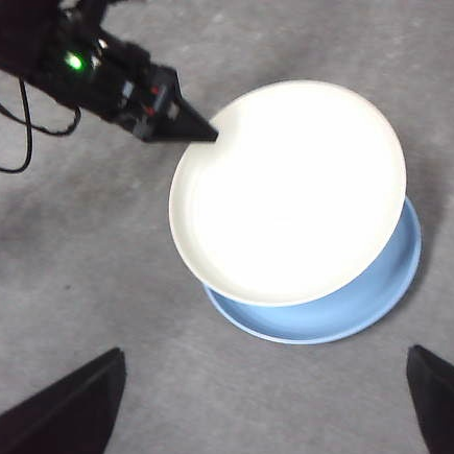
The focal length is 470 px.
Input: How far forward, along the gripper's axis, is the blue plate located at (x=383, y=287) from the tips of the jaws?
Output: 26.1 centimetres
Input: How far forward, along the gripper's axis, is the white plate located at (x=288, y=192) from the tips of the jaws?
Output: 28.8 centimetres
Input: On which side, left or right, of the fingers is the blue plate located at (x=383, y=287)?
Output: right
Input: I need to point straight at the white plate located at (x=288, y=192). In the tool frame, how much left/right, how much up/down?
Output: right: 1.9 centimetres, down: 2.8 centimetres
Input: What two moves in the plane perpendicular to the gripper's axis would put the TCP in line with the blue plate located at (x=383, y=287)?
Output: right: 10.1 centimetres, down: 10.5 centimetres
